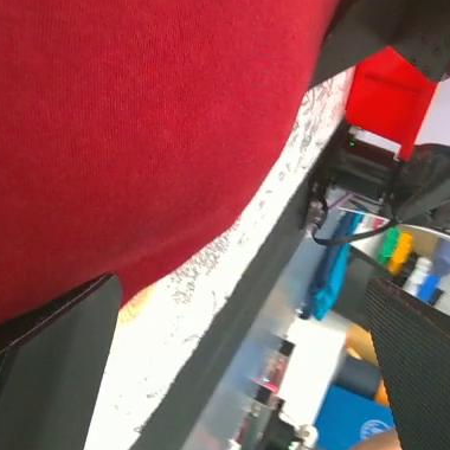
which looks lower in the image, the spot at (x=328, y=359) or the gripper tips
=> the spot at (x=328, y=359)
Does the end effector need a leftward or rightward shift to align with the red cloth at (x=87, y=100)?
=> left
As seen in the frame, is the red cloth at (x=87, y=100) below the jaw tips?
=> no
